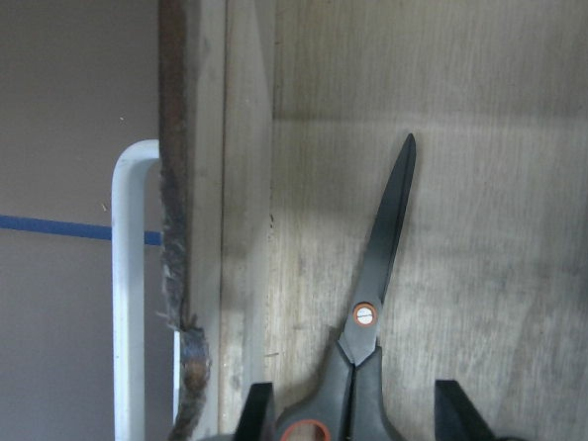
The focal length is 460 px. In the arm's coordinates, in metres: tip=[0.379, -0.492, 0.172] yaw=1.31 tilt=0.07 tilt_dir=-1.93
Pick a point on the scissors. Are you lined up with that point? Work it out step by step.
Scissors: at (346, 409)
Spot straight below the gripper: (353, 354)
Offset right in the image ≈ -0.003 m
Offset up in the image ≈ -0.029 m
Image right, in the arm's axes = (cos(yaw), sin(yaw)) = (cos(1.31), sin(1.31)) = (0.258, 0.966)
Image up, in the arm's axes = (-sin(yaw), cos(yaw)) = (-0.966, 0.258)
Move = offset right · image right + offset up · image up = -0.003 · (0.258, 0.966) + (-0.029) · (-0.966, 0.258) = (0.027, -0.010) m
New position = tip + move = (0.379, -0.492) + (0.027, -0.010) = (0.406, -0.502) m
Distance to move = √(0.027² + (-0.010)²) = 0.029 m
Lined up (within 0.02 m)? 0.029 ≥ 0.02, so no
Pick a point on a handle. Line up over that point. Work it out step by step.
Handle: at (322, 410)
Spot straight below the gripper: (353, 354)
Offset right in the image ≈ -0.014 m
Offset up in the image ≈ -0.028 m
Image right, in the arm's axes = (cos(yaw), sin(yaw)) = (cos(1.31), sin(1.31)) = (0.258, 0.966)
Image up, in the arm's axes = (-sin(yaw), cos(yaw)) = (-0.966, 0.258)
Move = offset right · image right + offset up · image up = -0.014 · (0.258, 0.966) + (-0.028) · (-0.966, 0.258) = (0.023, -0.021) m
New position = tip + move = (0.379, -0.492) + (0.023, -0.021) = (0.402, -0.513) m
Distance to move = √(0.023² + (-0.021)²) = 0.031 m
Already lined up (within 0.02 m)? 0.031 ≥ 0.02, so no
